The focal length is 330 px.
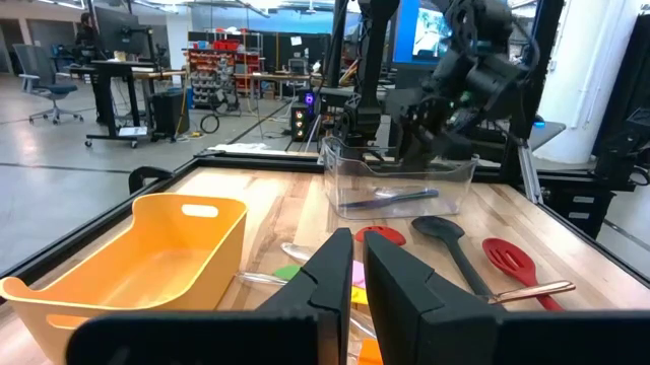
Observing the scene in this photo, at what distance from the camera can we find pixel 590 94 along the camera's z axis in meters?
3.107

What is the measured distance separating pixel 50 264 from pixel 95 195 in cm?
236.2

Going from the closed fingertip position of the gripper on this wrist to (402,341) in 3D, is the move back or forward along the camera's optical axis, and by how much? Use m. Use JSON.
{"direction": "back", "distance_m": 0.041}

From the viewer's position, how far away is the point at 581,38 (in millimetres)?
3034

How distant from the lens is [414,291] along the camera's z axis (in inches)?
2.58

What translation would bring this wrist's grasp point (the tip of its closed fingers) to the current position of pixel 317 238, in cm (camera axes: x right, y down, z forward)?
(-2.5, 5.9, 37.1)

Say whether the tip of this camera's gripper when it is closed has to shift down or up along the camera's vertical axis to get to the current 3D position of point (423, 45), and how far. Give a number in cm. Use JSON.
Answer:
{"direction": "up", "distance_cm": 44.7}

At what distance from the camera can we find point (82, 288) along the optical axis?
30.8 centimetres

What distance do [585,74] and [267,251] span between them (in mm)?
3829

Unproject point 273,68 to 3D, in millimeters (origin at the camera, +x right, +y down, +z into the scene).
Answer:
(-745, -1611, 4521)

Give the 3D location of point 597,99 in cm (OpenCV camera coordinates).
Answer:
(258.0, -81.7, 310.7)

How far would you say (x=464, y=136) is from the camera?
0.491 meters

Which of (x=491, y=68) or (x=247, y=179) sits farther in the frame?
(x=247, y=179)

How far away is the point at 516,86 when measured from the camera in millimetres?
434

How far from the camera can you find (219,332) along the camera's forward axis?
0.116 ft

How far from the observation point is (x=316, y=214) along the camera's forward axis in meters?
0.556

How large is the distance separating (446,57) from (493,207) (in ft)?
1.015

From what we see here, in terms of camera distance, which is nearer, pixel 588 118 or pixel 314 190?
pixel 314 190

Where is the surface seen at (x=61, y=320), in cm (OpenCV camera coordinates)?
(-21.0, 10.7, 25.6)

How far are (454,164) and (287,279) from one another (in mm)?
344

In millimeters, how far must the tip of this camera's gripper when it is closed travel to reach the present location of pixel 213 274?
245

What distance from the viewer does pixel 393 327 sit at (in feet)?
0.243

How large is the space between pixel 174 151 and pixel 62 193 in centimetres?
105.8

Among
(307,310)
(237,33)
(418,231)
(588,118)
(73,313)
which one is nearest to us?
(307,310)

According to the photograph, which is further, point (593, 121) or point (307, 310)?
point (593, 121)

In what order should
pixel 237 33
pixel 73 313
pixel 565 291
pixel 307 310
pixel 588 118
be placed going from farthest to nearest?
pixel 237 33
pixel 588 118
pixel 565 291
pixel 73 313
pixel 307 310

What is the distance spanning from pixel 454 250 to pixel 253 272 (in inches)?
11.01
